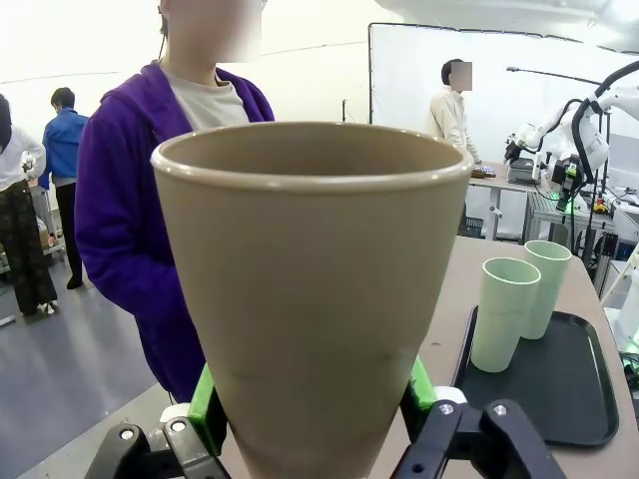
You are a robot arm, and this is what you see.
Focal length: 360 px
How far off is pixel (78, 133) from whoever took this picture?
Depth: 235.3 cm.

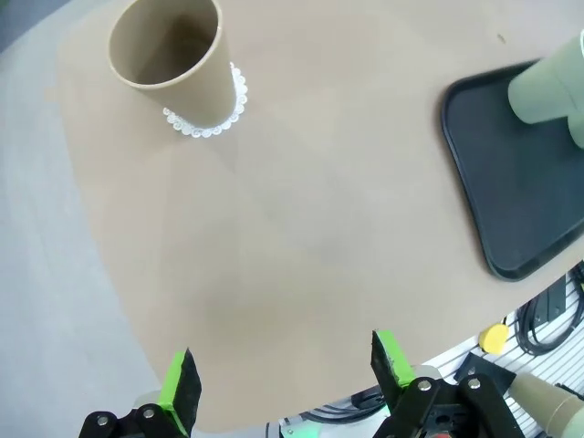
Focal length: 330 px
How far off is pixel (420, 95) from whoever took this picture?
Depth: 34.6 cm.

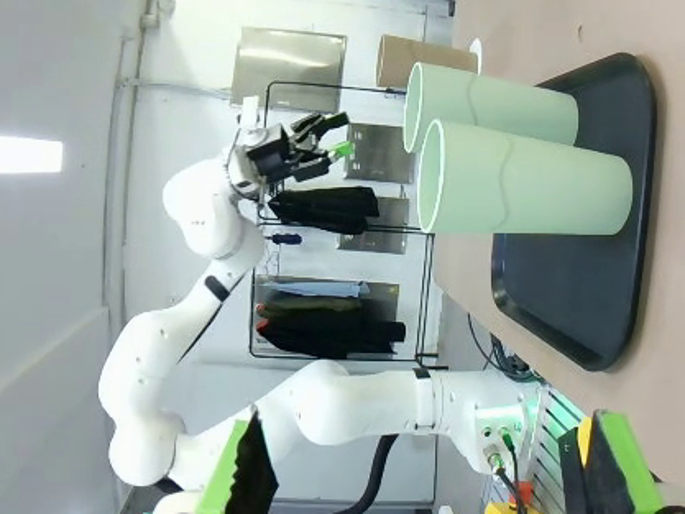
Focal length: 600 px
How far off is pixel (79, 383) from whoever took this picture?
Depth: 360.7 cm.

